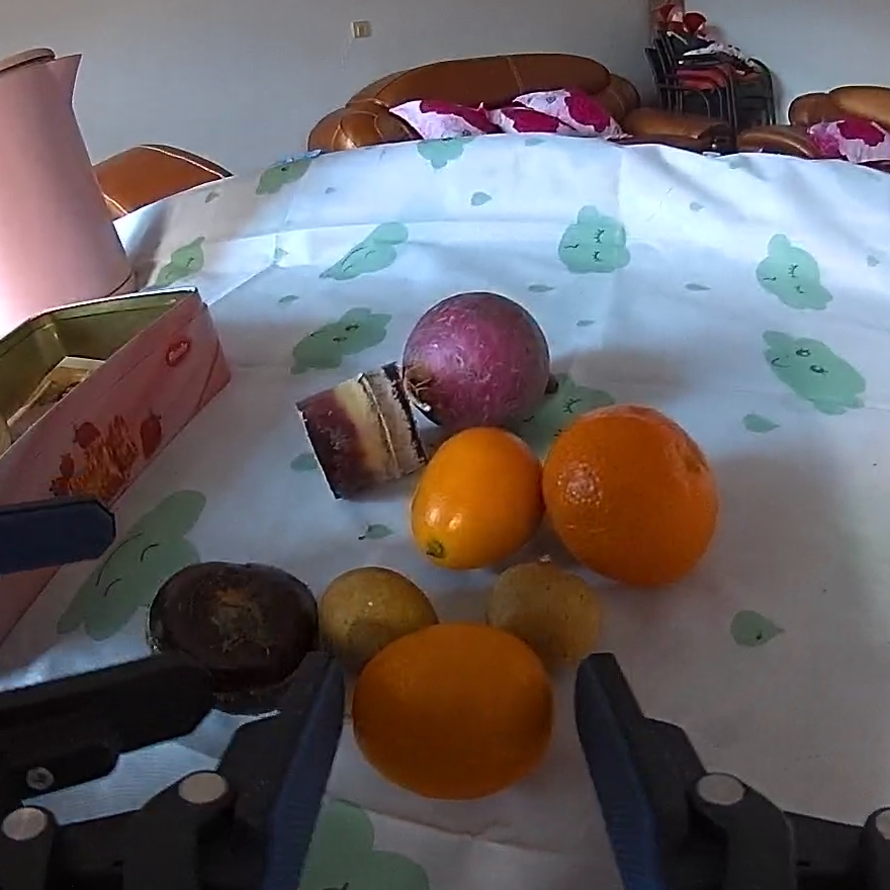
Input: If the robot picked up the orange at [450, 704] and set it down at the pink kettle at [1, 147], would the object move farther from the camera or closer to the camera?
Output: farther
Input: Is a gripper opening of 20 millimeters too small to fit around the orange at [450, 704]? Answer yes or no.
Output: yes
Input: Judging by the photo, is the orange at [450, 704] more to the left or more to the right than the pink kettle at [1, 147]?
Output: right
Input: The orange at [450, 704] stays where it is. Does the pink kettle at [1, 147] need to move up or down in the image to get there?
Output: down
